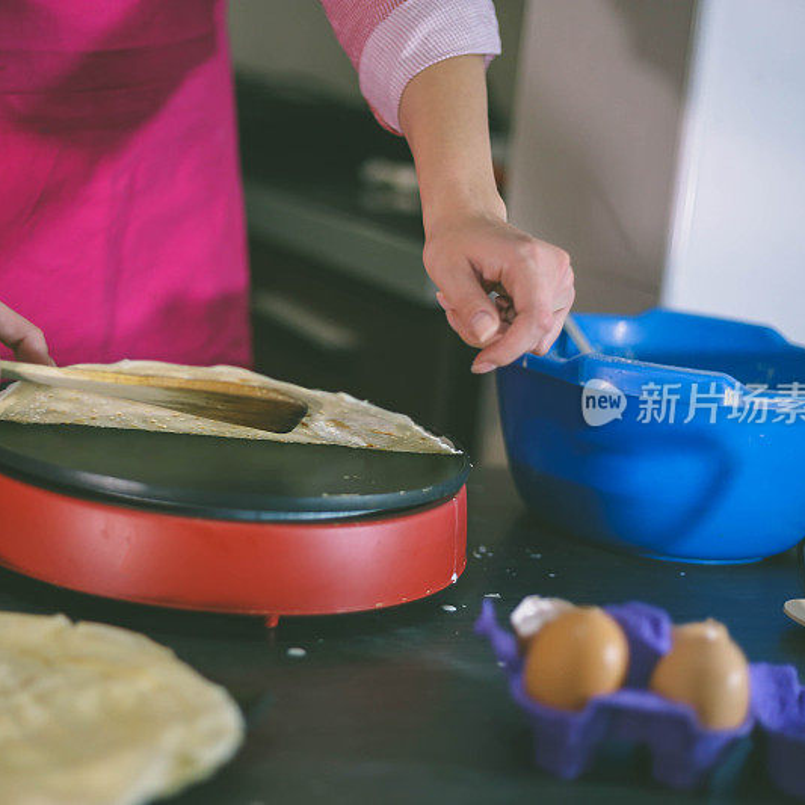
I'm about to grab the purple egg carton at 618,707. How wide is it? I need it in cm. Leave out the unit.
8.6

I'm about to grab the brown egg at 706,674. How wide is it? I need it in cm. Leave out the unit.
4.1

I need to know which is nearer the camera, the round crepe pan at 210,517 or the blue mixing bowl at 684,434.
round crepe pan

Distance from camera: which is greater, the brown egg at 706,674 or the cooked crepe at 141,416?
cooked crepe

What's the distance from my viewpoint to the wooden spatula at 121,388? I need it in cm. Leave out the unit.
102.6

